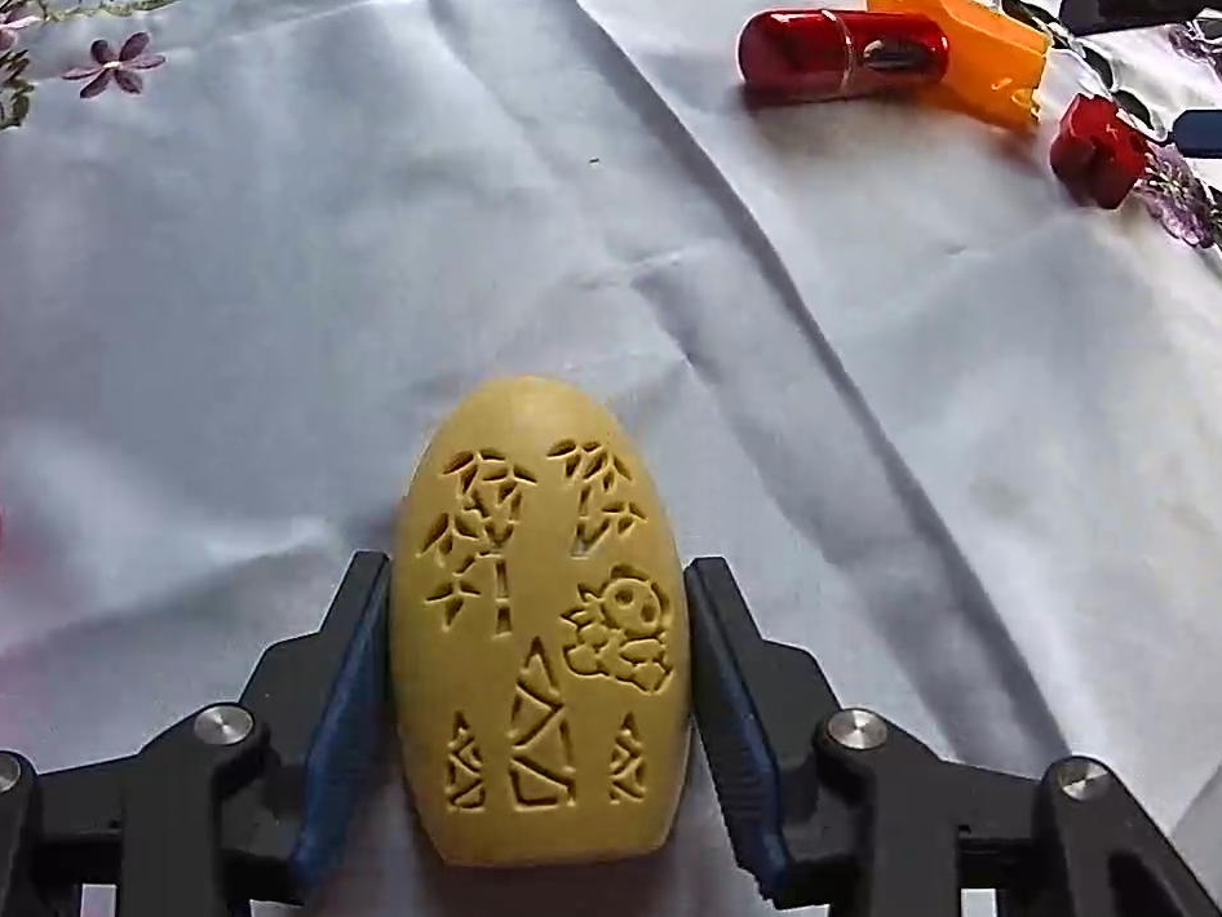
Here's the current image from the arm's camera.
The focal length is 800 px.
In a left-right flipped copy of this picture, which side would the red cylinder at (838,52) be on relative to the yellow carved oval block at (538,632), right or left?
[A] right [B] left
B
Which vertical edge of the frame is not the closest one to the red cylinder at (838,52), right or left?
[A] right [B] left
B
If the gripper traveled in a straight line from the camera to each object, which trip would be longer, the red cylinder at (838,52) or the yellow carved oval block at (538,632)?
[A] the yellow carved oval block [B] the red cylinder
B
If y grows downward from the top of the photo, does the red cylinder at (838,52) have a bigger y than the yellow carved oval block at (538,632)?
[A] yes [B] no
B
